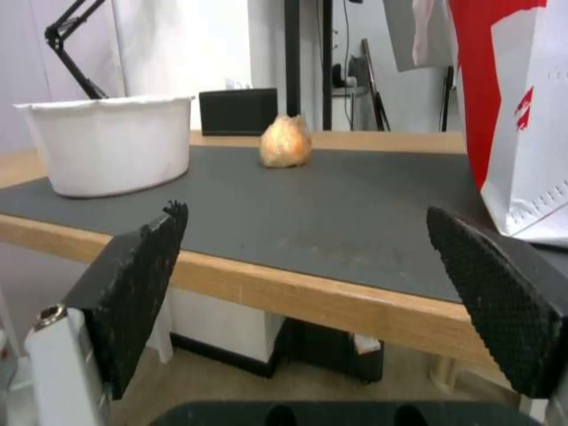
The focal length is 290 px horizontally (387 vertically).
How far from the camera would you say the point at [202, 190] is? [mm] 423 millimeters
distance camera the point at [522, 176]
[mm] 232 millimeters
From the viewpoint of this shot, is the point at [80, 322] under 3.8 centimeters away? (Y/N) N
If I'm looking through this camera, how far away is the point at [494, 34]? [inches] 9.4 inches
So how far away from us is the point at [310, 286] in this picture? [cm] 22.8 centimeters
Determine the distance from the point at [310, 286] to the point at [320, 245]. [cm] 5.0 centimeters
